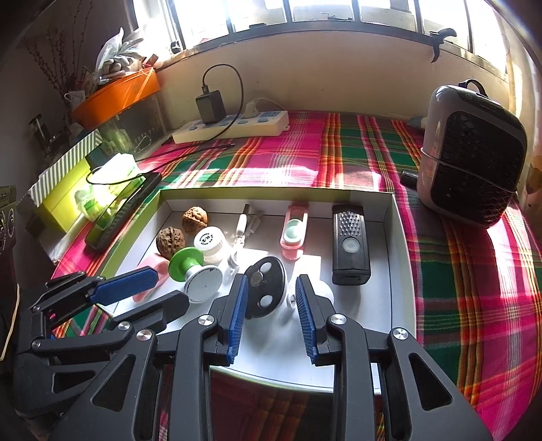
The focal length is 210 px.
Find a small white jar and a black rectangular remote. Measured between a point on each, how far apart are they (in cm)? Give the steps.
Small white jar: pixel (209, 241), depth ≈ 17.2 cm
Black rectangular remote: pixel (351, 249), depth ≈ 13.9 cm
Gap across the image ≈ 10.9 cm
Depth gap = 17.2 - 13.9 = 3.3 cm
Straight-line distance = √(gap across the image² + depth gap²) = √(10.9² + 3.3²) = 11.4 cm
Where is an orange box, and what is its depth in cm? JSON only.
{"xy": [119, 95], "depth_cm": 30.6}
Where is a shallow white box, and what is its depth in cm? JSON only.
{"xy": [400, 237], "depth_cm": 13.0}
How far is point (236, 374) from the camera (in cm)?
8.8
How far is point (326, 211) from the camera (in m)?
0.18
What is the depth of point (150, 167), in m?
0.36
